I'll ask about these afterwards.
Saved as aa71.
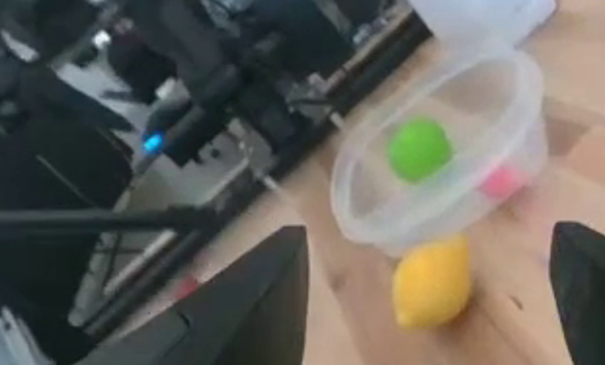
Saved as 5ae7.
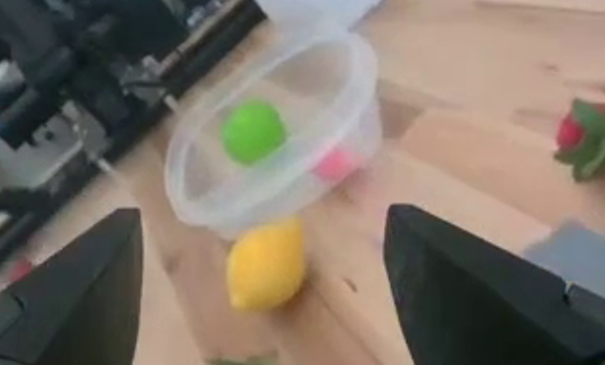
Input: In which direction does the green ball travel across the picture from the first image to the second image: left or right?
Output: left
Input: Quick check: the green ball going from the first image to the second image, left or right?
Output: left
